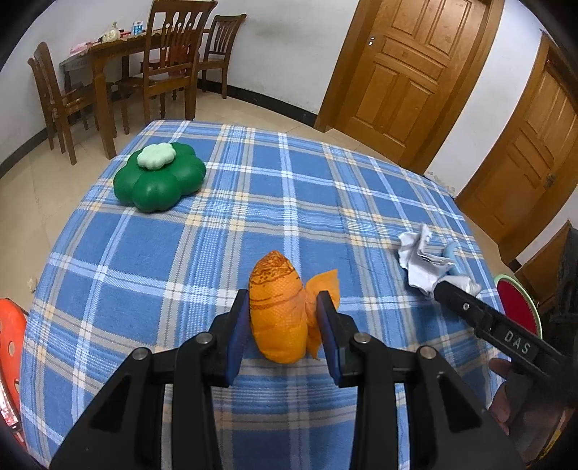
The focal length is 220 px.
Estimate depth: pixel (425, 177). Give it in cm. 146.6
Which one is closer up, pixel (244, 426) or pixel (434, 338)? pixel (244, 426)
Pixel (214, 207) or pixel (180, 100): which one is farther away from the camera? pixel (180, 100)
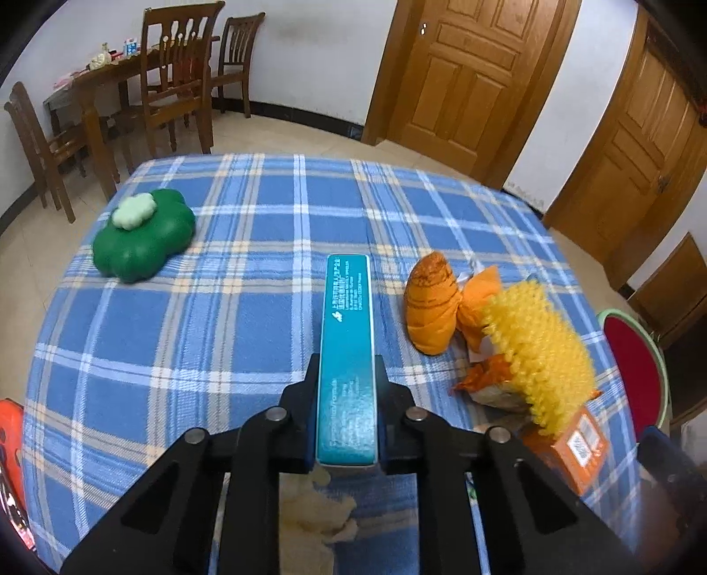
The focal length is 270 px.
Estimate depth: pixel (250, 101). Give it in cm. 167.8
Which one is closer up, pixel (371, 164) or pixel (159, 314)? pixel (159, 314)
Pixel (437, 70) or pixel (176, 367): which one is farther away from the camera? pixel (437, 70)
